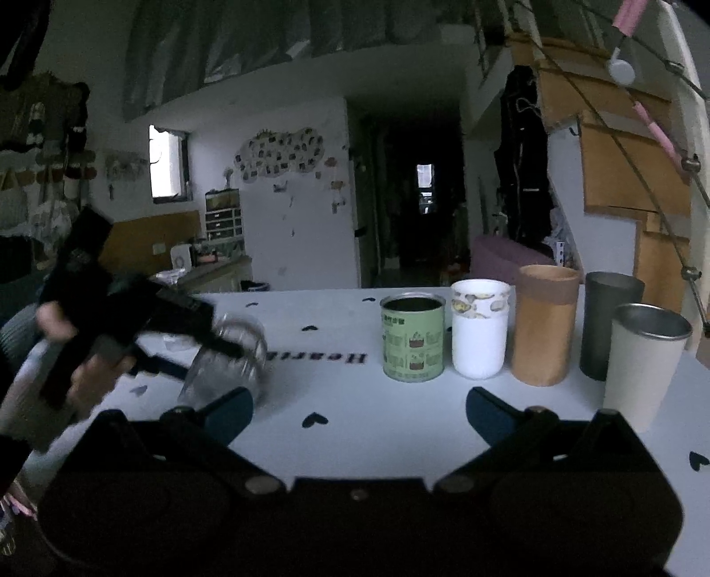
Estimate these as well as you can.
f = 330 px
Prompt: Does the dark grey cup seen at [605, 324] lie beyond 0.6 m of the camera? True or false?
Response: false

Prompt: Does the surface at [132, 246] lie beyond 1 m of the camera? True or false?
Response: true

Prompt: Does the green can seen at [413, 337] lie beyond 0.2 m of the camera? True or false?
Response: true

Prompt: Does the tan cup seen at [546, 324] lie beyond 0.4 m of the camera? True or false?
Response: false

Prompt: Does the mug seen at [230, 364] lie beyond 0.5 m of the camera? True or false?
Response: false

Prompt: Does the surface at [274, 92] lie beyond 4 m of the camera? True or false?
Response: false

